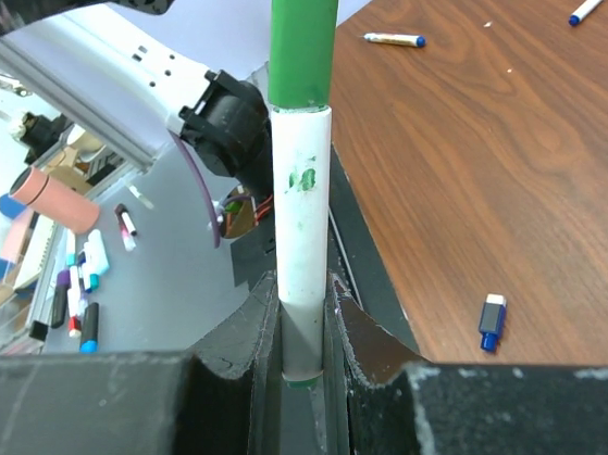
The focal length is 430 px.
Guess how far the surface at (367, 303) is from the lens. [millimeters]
379 mm
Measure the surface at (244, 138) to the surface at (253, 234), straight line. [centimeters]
12 cm
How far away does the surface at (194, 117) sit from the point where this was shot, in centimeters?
41 cm
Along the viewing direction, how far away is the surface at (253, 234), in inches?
20 in
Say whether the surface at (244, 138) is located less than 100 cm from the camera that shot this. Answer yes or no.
yes
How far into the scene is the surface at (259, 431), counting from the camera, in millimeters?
65 mm
